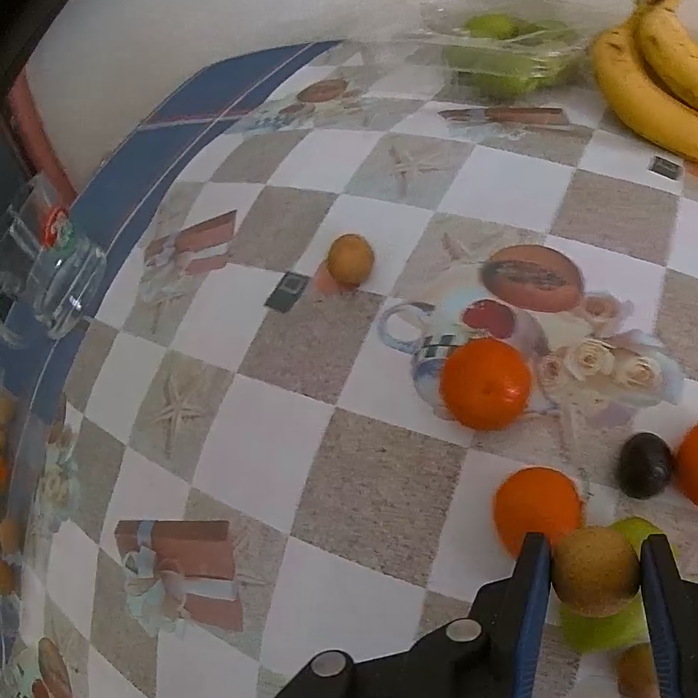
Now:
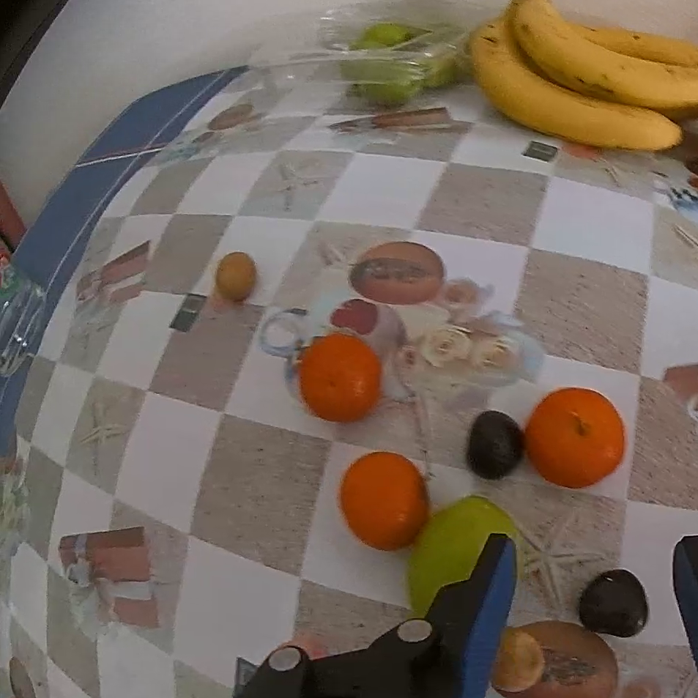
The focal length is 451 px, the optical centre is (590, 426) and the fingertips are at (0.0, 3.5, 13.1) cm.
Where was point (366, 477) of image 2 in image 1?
[526, 491]
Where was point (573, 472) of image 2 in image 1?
out of view
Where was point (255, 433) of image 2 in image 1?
[375, 432]
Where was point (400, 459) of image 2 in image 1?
[560, 475]
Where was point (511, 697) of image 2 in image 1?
out of view
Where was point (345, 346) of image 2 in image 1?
[498, 352]
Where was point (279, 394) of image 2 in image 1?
[404, 392]
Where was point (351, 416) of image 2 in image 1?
[496, 425]
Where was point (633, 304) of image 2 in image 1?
out of view
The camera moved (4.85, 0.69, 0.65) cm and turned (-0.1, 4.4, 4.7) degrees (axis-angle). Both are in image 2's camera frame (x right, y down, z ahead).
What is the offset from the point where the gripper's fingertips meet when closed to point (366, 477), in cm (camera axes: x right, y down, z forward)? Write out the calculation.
Same point in image 1: (526, 491)
Lens distortion: too large to triangulate
Depth by eye ≈ 14.3 cm
Right of the camera ≈ -7.8 cm
Down from the camera ≈ 1.8 cm
From the fingertips = (right, down, depth) - fingertips = (-7.8, 1.8, 14.3) - (0.0, 3.5, 13.1) = (-7.8, -1.7, 1.2) cm
Between the fingers? no
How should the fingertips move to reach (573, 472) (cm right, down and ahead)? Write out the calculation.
Same point in image 1: out of view, so can't triangulate
Depth by eye ≈ 16.8 cm
Right of the camera = (x - centre x) × depth / focal length = (573 - 590) × 16.8 / 451 = -0.6 cm
Down from the camera = (y - centre y) × depth / focal length = (472 - 426) × 16.8 / 451 = 1.7 cm
From the fingertips = (right, down, depth) - fingertips = (-0.6, 1.7, 16.8) - (0.0, 3.5, 13.1) = (-0.6, -1.8, 3.7) cm
Between the fingers? no
